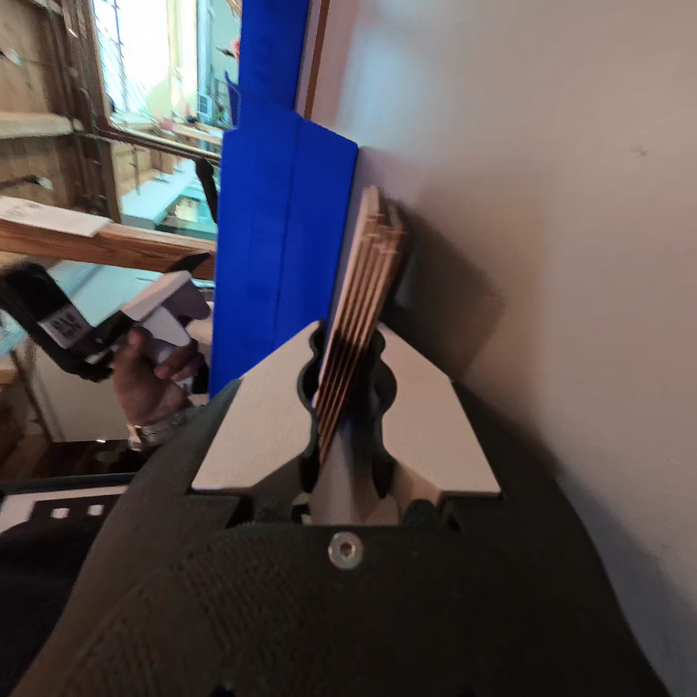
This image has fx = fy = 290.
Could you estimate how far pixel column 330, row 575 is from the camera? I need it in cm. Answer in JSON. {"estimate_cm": 4.7}
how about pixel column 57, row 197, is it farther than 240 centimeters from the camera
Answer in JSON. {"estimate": true}
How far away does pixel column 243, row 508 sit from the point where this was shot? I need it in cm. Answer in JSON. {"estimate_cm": 6.2}
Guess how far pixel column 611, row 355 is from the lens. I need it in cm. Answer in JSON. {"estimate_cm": 7.2}
